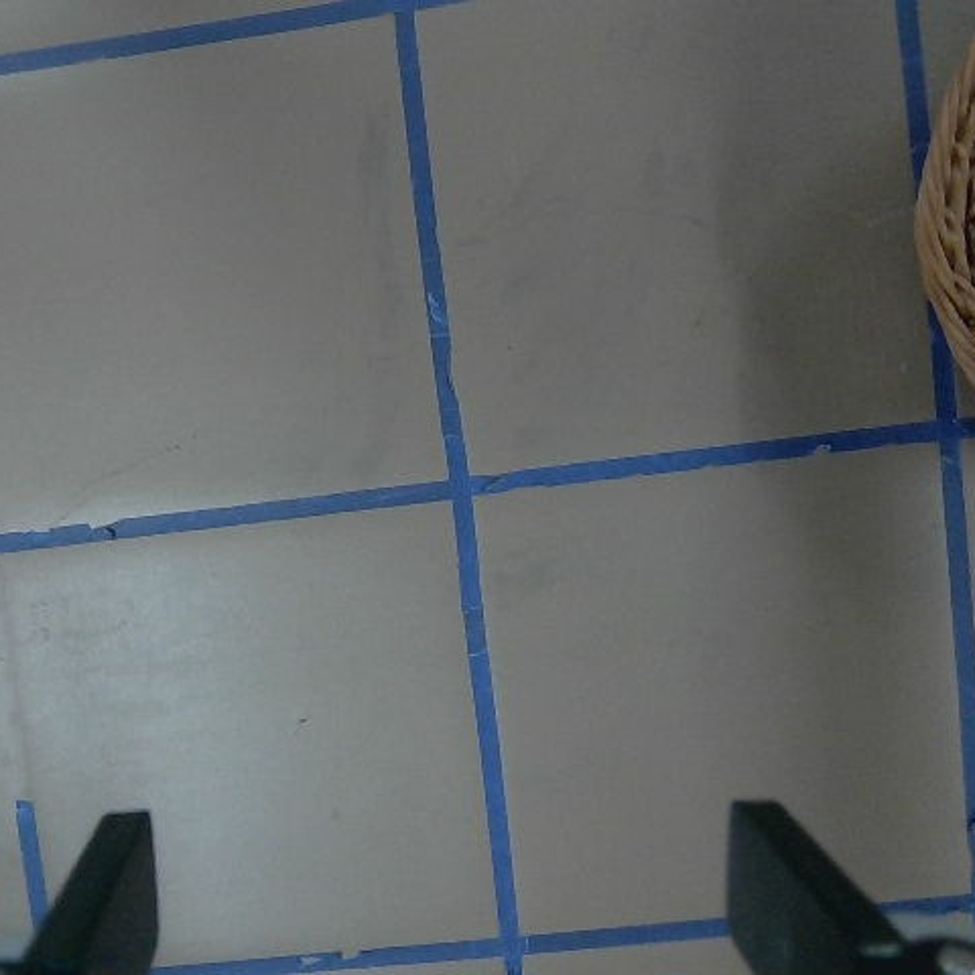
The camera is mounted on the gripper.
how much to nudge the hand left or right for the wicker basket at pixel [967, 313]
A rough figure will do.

right: 9 inches

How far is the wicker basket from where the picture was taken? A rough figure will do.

approximately 15 inches

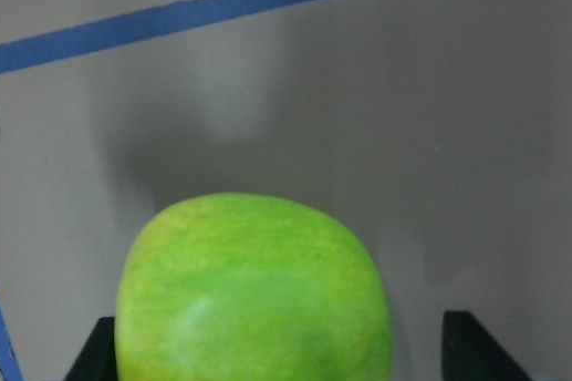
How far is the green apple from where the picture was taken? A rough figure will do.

approximately 6 inches

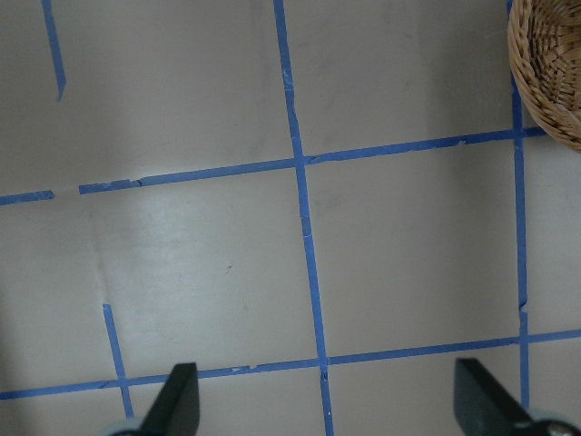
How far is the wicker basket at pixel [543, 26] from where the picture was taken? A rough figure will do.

approximately 17 inches

